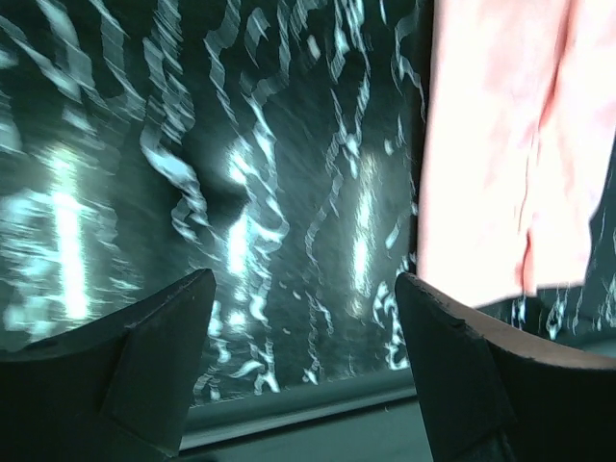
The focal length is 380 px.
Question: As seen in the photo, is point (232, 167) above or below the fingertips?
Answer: Point (232, 167) appears above the fingertips in the photo.

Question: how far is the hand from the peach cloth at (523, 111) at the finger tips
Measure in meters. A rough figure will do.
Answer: Around 0.28 meters, I'd say.

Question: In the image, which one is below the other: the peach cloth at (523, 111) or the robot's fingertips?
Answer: The robot's fingertips appear below the peach cloth at (523, 111) in the image.

